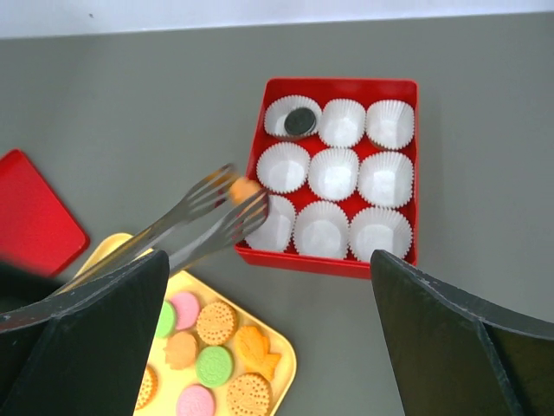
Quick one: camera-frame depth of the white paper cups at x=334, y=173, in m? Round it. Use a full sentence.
The distance from the camera to the white paper cups at x=334, y=173 is 0.46 meters.
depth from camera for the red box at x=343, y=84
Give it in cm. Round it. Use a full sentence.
In this image, the depth of the red box at x=343, y=84 is roughly 46 centimeters.
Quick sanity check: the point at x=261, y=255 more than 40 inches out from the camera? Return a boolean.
False
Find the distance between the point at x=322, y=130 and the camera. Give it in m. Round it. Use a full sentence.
The camera sees the point at x=322, y=130 at a depth of 0.47 meters.
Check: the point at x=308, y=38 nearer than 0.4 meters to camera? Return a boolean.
False
